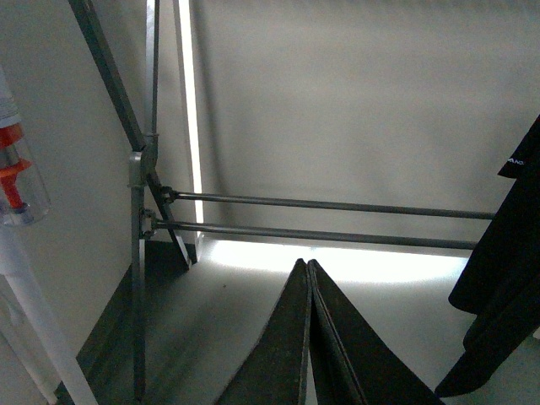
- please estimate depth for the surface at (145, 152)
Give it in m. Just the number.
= 0.912
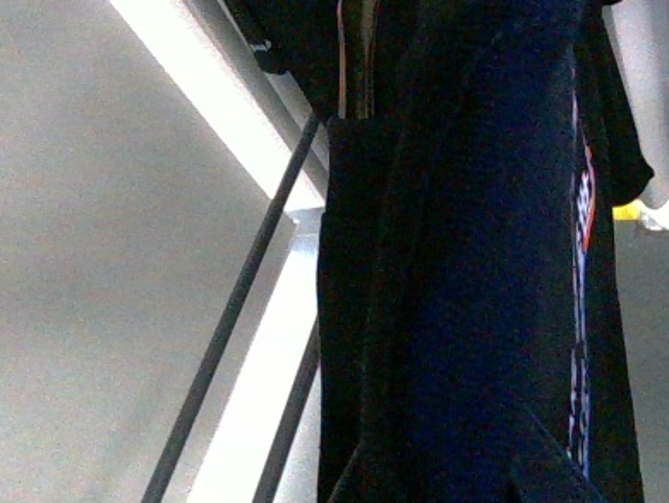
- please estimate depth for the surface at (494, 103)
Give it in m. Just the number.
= 0.066
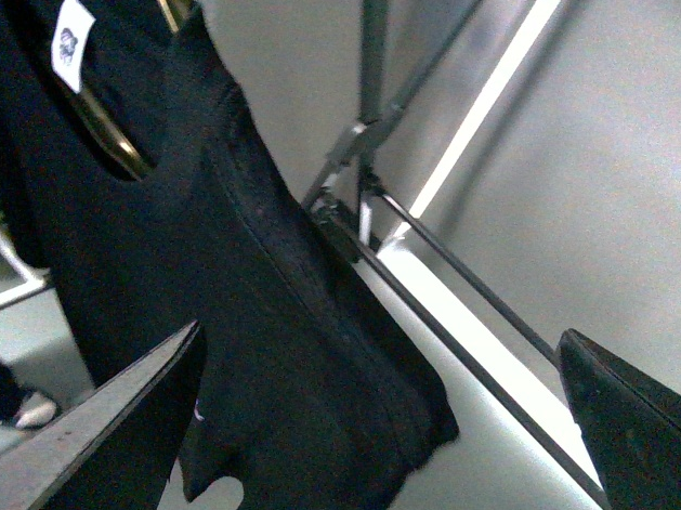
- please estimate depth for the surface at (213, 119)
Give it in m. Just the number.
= 0.130
